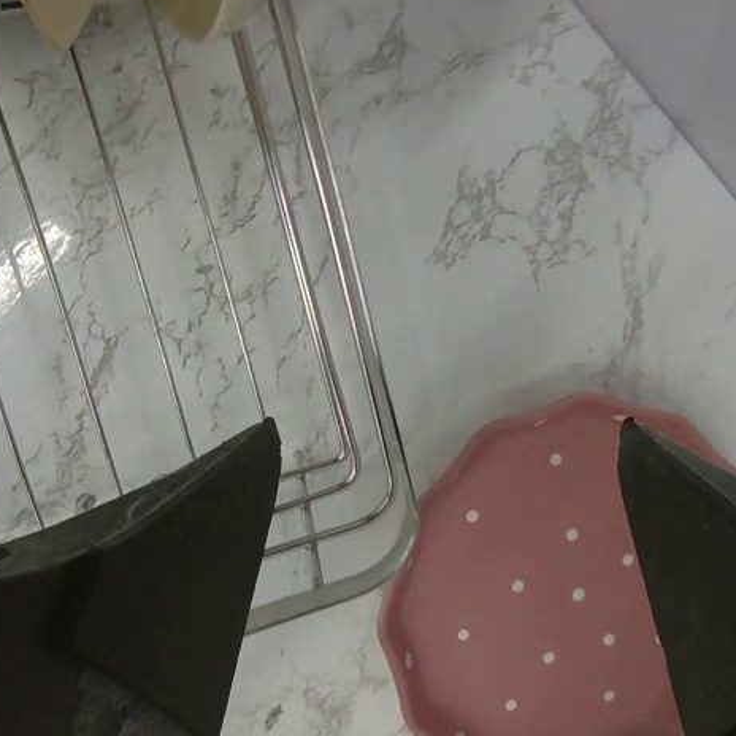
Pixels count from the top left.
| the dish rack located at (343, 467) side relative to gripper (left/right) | left |
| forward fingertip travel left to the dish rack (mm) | 66 |
